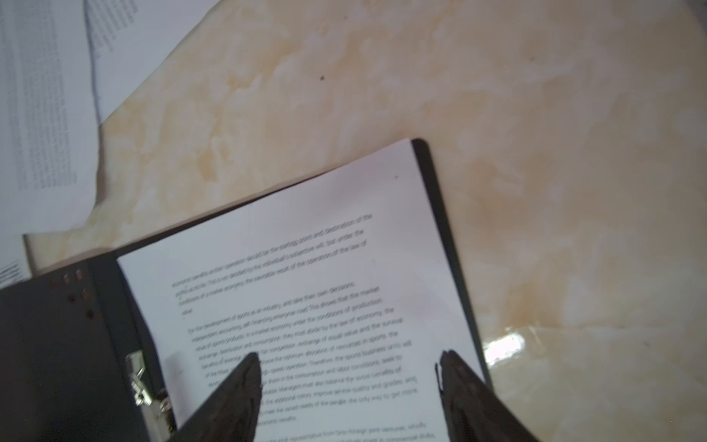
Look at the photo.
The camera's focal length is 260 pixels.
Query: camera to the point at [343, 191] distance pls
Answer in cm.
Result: 14.8 cm
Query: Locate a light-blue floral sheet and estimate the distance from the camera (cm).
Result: not found
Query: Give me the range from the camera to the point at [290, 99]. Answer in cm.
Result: 15.4 cm
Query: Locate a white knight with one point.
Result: not in the image
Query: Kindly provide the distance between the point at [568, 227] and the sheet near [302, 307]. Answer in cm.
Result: 14.8 cm
